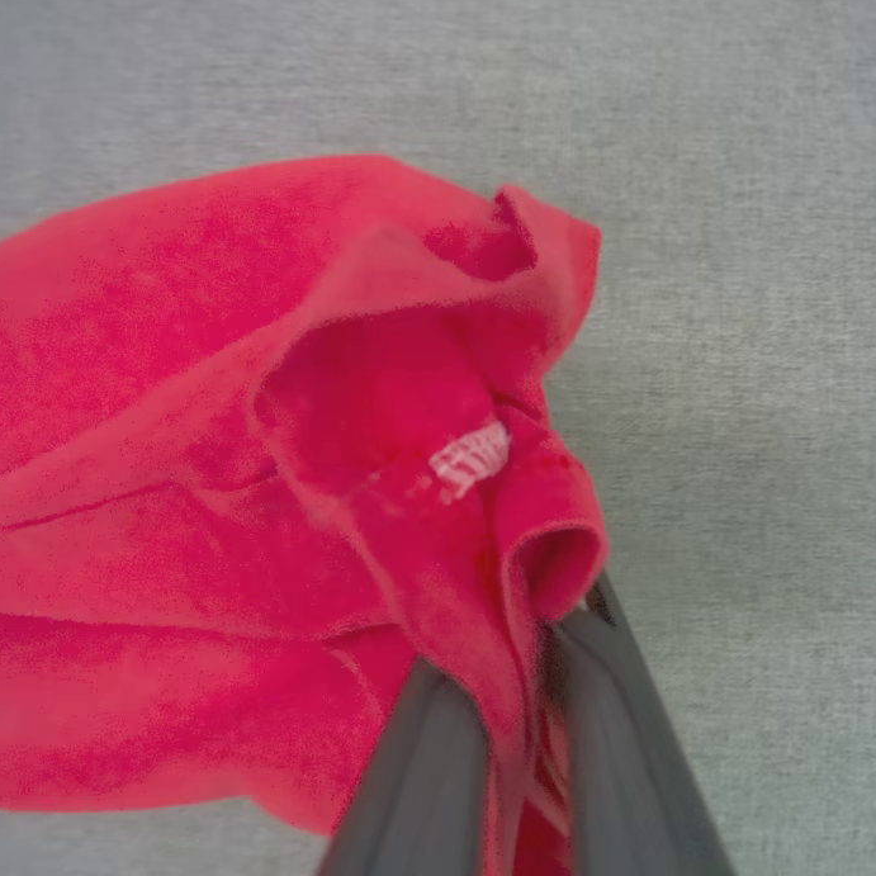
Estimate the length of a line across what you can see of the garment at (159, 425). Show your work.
True size ≈ 15.1 cm
Opposite edges: (159, 188), (159, 804)
Size in the image = 804 - 188 = 616 px
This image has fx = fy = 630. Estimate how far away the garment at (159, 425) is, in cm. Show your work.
Depth = focal length * true size / size in the image = 630 * 15.1 / 616 = 15.4 cm
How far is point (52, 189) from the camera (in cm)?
16.6
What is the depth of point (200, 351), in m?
0.153
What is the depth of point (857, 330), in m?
0.164
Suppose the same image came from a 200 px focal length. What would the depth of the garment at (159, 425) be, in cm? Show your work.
Depth = focal length * true size / size in the image = 200 * 15.1 / 616 = 4.9 cm
